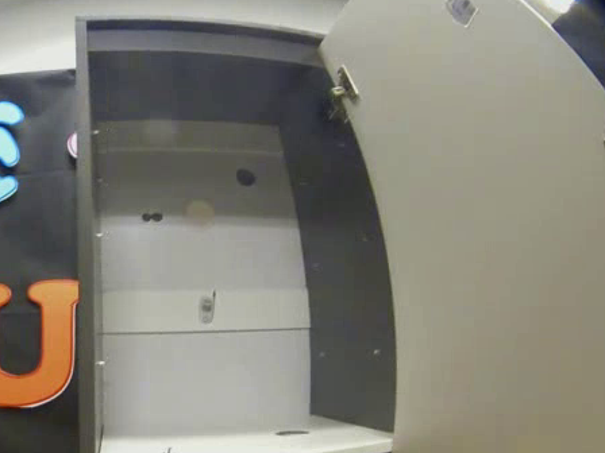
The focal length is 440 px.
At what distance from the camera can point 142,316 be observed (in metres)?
0.63

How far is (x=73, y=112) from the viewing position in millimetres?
1000

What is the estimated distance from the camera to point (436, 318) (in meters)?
0.42

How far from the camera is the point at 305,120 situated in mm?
744

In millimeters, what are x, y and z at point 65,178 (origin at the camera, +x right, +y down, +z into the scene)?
(-534, -146, 900)

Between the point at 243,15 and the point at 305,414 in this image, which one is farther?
the point at 243,15

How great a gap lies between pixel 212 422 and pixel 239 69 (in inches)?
24.88

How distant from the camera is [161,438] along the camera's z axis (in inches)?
19.29

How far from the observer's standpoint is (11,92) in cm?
96.6

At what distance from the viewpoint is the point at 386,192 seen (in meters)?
0.52

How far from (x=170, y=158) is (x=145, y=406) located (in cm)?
49.1

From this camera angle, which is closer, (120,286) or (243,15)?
(120,286)

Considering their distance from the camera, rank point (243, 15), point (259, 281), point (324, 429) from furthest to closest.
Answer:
1. point (243, 15)
2. point (259, 281)
3. point (324, 429)

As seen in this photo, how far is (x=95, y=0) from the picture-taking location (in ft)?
5.77

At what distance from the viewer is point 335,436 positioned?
19.12 inches

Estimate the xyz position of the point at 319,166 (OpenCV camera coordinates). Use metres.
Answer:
(0.034, -0.110, 0.714)

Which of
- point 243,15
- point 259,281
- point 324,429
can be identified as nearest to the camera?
point 324,429

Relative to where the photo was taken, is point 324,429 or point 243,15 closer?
point 324,429

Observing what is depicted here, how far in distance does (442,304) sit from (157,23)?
53.9 cm

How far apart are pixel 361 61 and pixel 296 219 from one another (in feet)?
1.24

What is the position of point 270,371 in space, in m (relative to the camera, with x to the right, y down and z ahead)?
(-0.043, 0.270, 0.691)

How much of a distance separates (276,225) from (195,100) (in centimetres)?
28.5

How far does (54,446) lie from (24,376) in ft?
0.59
